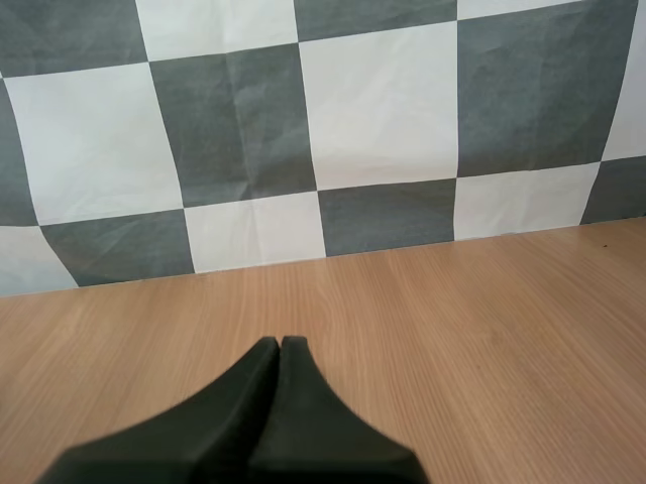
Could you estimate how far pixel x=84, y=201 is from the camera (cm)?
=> The depth is 43.5cm.
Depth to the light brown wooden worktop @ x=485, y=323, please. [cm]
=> About 34.1cm.
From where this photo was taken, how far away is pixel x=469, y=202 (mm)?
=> That's 448mm.
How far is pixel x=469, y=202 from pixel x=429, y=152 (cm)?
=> Estimated: 7.8cm.
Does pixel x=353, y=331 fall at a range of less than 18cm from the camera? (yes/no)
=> No
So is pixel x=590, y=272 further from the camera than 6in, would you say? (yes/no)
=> Yes
